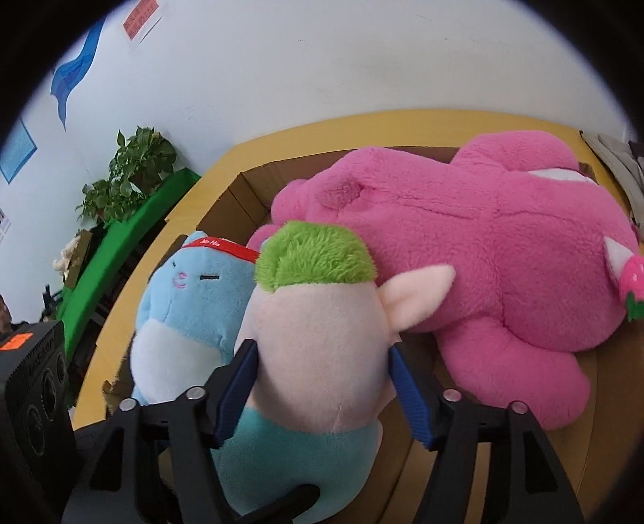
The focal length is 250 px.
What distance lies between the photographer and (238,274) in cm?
19.1

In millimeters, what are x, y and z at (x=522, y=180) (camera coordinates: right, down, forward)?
(132, -65, 116)

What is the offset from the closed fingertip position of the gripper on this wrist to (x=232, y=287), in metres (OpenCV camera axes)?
(-0.072, -0.030, 0.054)

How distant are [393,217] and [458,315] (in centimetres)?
7.5

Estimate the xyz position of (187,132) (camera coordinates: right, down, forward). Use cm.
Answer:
(-60.3, -64.2, 83.8)

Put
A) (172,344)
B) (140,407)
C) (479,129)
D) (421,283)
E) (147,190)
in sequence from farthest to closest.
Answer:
1. (147,190)
2. (479,129)
3. (172,344)
4. (421,283)
5. (140,407)

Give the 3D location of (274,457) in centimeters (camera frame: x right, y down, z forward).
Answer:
(-2.4, 8.5, 9.4)

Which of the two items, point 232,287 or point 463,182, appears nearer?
point 463,182

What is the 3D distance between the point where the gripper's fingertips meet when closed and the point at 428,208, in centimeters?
9.9

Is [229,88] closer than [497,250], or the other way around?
[497,250]

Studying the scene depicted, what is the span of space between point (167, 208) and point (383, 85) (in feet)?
3.481

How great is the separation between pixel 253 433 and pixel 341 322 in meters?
0.070

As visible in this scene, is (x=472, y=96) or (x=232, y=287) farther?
(x=472, y=96)

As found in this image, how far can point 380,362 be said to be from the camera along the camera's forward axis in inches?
4.29

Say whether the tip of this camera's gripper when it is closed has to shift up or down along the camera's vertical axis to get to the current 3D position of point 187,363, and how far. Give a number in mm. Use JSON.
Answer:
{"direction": "down", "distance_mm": 21}

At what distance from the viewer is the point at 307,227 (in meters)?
0.119

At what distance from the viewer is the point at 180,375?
0.137 metres

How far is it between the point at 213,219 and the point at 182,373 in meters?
0.223

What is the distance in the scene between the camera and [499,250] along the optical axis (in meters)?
0.122

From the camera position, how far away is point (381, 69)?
1.535 feet

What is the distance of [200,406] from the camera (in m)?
0.067

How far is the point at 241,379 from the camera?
0.088 metres

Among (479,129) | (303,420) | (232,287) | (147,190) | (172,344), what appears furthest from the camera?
(147,190)

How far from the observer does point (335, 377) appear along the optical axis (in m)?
0.100

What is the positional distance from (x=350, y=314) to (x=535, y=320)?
12.0 centimetres

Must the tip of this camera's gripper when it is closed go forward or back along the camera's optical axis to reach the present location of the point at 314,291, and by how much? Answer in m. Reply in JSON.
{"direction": "back", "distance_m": 0.021}

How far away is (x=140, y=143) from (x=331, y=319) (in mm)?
1274
